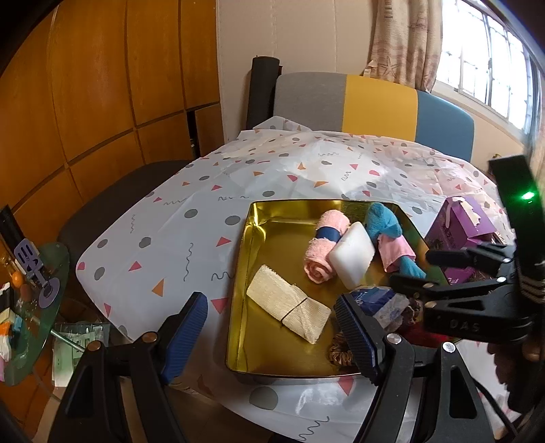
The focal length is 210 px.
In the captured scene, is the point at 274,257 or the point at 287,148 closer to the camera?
the point at 274,257

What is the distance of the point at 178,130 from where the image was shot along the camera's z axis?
1013 millimetres

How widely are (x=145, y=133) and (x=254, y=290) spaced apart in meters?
1.005

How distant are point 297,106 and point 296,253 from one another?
945mm

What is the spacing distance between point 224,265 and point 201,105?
4.156 feet

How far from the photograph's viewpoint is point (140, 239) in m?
0.375

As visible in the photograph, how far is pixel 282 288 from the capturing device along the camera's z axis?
24.2 cm

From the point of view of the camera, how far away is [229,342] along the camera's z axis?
0.173 meters

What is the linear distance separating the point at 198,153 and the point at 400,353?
1.430 m

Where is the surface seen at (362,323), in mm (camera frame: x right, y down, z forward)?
(42, 39, 83)

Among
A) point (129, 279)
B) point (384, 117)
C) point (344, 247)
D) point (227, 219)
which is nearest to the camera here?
point (344, 247)

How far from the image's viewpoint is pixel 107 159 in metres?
0.650

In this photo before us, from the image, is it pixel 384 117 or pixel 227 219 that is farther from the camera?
pixel 384 117

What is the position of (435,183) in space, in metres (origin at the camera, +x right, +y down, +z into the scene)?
(0.590, -0.195, 0.557)

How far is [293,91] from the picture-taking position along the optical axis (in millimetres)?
912

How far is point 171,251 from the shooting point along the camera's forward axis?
344 millimetres

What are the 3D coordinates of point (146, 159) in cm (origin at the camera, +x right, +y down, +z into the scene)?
(-62.8, -39.6, 86.9)

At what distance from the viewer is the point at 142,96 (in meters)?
0.692

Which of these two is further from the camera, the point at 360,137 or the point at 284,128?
the point at 284,128

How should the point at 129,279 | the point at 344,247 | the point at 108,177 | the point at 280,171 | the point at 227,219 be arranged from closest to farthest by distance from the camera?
1. the point at 344,247
2. the point at 129,279
3. the point at 227,219
4. the point at 280,171
5. the point at 108,177

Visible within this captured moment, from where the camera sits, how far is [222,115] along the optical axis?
135.7 centimetres

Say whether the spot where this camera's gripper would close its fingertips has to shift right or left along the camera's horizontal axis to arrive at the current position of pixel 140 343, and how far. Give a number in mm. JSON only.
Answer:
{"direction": "left", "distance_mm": 53}

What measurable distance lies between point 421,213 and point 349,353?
41.5 centimetres

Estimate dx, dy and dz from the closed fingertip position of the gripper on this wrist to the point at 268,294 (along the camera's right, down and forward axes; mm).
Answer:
(-3, 33, 113)

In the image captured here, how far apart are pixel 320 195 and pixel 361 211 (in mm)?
117

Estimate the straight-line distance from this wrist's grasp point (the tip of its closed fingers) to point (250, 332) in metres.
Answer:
0.130

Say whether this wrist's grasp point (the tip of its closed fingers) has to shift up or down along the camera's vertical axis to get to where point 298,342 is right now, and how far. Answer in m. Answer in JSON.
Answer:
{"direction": "down", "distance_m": 0.087}
